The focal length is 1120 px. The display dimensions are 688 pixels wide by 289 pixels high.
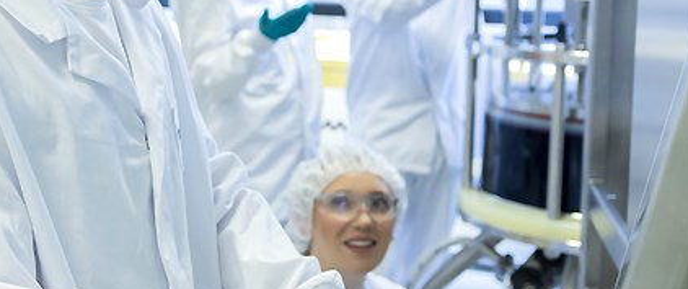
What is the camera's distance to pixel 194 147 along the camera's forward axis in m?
1.28

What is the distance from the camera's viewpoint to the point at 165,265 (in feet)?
3.77

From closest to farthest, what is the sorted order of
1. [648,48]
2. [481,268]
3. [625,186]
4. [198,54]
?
[648,48]
[625,186]
[198,54]
[481,268]

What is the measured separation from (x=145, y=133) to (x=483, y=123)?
1.26m

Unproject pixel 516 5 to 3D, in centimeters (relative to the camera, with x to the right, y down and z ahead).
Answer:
(33, -27, 222)

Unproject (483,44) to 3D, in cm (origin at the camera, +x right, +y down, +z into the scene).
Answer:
(27, -20, 225)

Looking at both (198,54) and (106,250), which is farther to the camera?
(198,54)

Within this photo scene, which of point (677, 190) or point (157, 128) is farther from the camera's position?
point (157, 128)

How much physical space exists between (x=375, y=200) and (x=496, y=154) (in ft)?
0.91

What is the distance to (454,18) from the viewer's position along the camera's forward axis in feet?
10.2

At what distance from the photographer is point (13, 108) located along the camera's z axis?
3.34 feet

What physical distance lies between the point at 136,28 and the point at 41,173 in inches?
10.2

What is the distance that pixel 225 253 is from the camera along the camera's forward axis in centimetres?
133

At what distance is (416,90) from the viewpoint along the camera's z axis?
3064 millimetres

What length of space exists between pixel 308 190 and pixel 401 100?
0.95 metres

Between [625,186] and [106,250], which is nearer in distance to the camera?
[106,250]

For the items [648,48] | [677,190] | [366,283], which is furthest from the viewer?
[366,283]

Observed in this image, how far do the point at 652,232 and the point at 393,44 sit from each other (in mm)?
2531

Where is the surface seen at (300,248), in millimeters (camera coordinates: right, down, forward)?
(-86, 202, 2199)

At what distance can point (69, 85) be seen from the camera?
1.07 metres

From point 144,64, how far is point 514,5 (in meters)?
1.18

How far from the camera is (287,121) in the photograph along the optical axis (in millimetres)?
2930

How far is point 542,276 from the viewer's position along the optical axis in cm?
232
